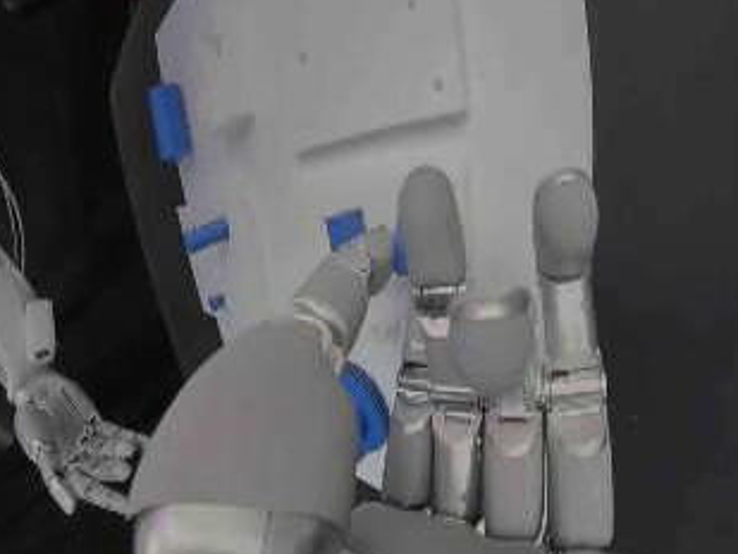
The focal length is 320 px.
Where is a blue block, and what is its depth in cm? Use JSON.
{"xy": [168, 115], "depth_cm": 24.9}
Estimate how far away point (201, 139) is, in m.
0.263
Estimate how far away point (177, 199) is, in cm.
35.9
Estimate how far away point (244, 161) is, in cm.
22.7
